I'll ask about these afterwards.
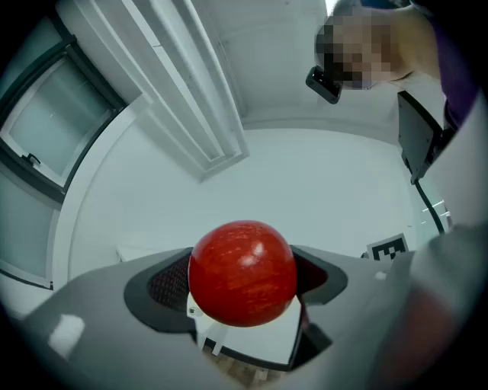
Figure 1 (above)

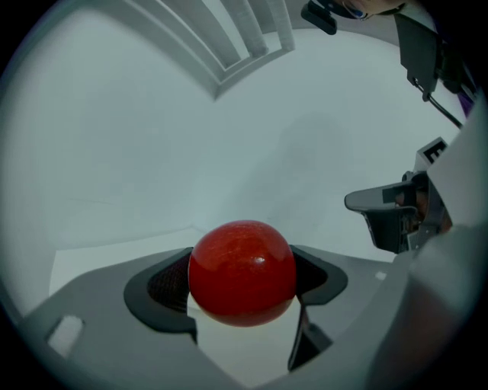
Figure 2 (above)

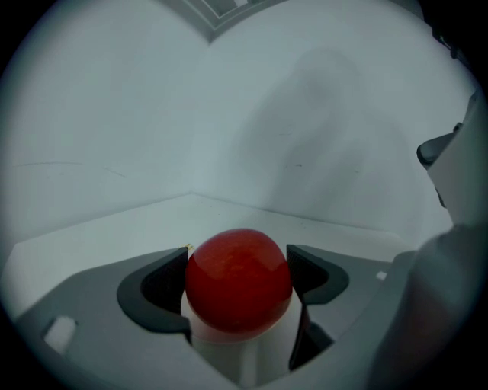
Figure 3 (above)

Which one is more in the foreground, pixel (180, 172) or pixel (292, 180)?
pixel (292, 180)
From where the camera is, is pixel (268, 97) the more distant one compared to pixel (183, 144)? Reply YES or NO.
NO
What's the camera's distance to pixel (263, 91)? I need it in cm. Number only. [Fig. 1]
149.1
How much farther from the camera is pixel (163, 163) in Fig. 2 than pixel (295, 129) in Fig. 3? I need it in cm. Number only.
14.0
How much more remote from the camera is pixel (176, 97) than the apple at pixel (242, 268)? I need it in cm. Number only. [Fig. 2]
34.3
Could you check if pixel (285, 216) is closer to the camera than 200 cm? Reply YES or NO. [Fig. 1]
YES
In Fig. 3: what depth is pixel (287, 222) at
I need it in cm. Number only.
30.5
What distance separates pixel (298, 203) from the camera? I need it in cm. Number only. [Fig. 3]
33.2
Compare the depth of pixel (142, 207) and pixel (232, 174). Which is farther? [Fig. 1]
pixel (232, 174)
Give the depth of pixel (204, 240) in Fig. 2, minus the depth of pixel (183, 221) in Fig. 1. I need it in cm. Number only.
-105.9
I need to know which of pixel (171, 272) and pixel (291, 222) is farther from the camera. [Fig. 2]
pixel (291, 222)
